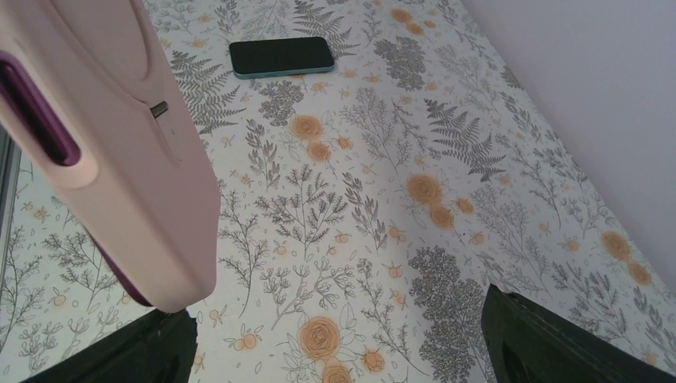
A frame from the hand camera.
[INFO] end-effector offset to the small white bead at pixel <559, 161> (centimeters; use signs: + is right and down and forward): Small white bead not found.
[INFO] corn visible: No.
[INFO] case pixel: <120, 159>
